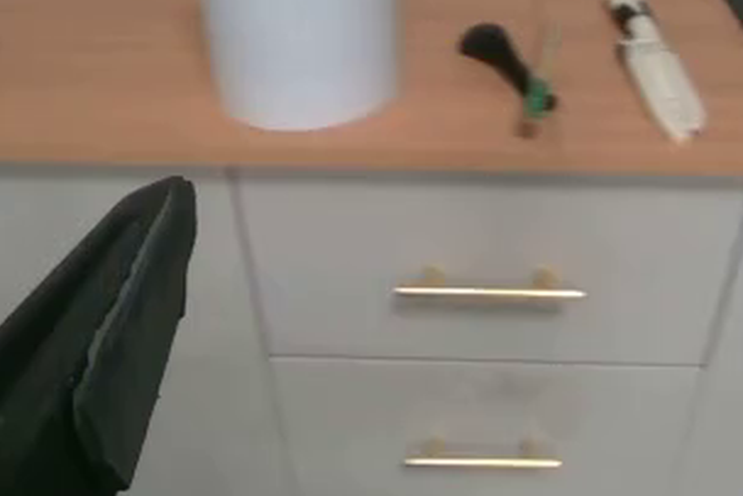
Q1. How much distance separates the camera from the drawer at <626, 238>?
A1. ~23.5 in.

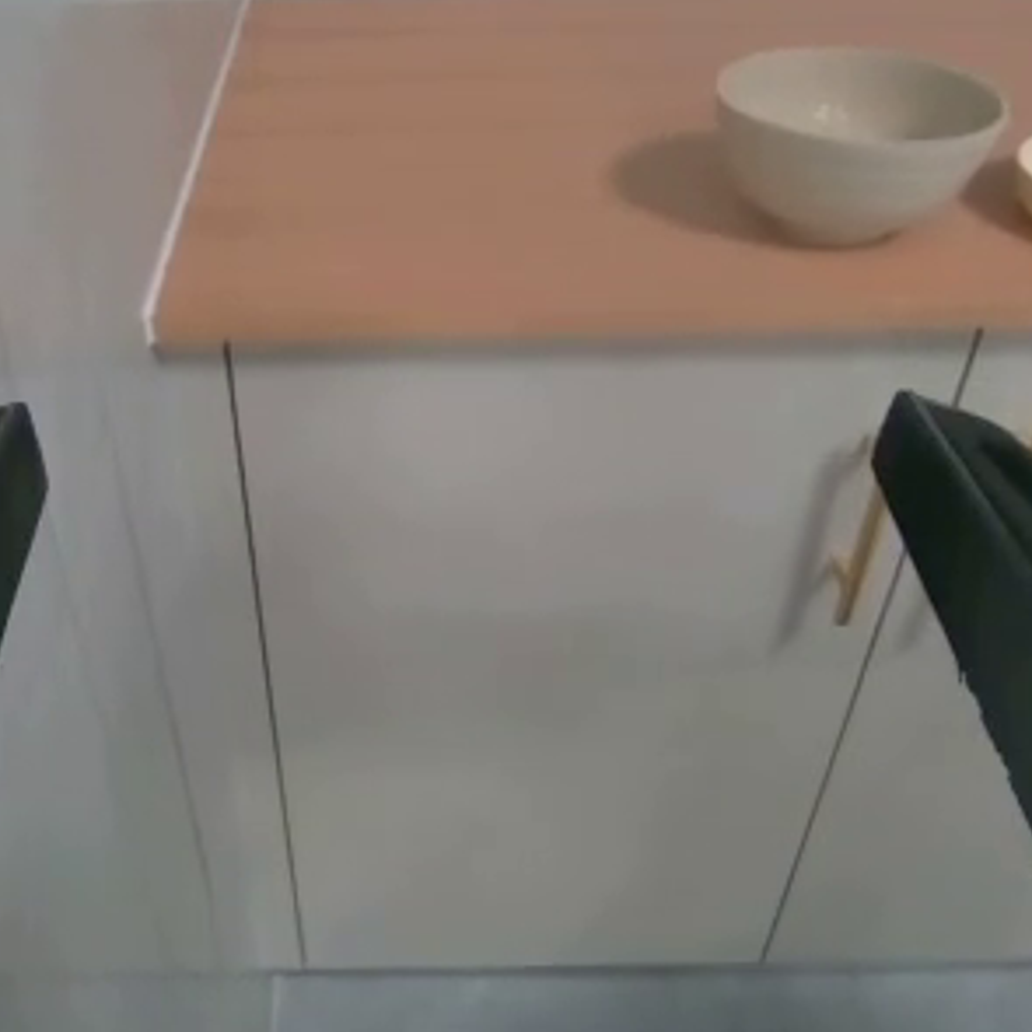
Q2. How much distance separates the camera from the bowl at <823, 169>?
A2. ~21.1 in.

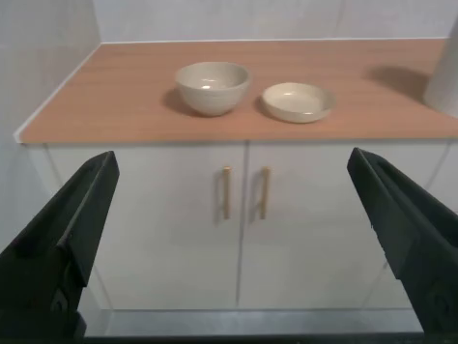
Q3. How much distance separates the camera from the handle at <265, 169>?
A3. ~24.0 in.

